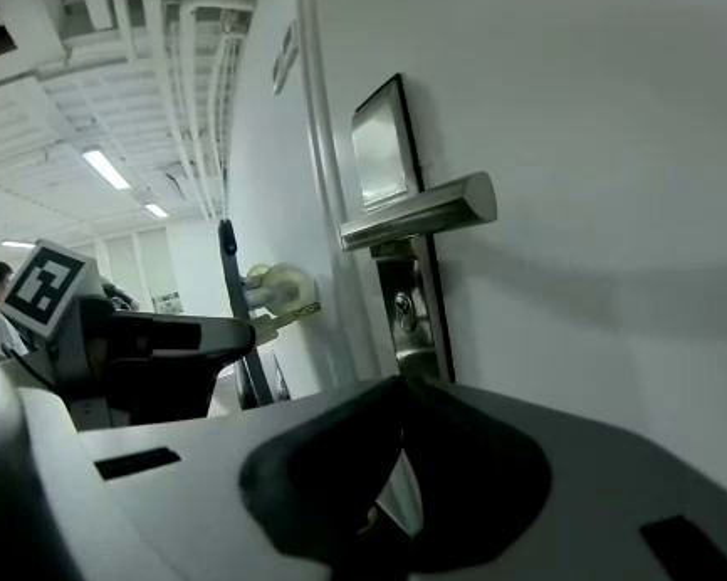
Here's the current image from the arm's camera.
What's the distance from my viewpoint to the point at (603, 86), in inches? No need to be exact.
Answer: 2
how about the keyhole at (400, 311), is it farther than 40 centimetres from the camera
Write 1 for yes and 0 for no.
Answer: 0
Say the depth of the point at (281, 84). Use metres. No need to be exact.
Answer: 0.49
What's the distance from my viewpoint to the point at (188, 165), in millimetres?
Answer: 2319
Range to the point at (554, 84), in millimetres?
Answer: 78
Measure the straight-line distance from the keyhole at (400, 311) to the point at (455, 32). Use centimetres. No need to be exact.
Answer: 22
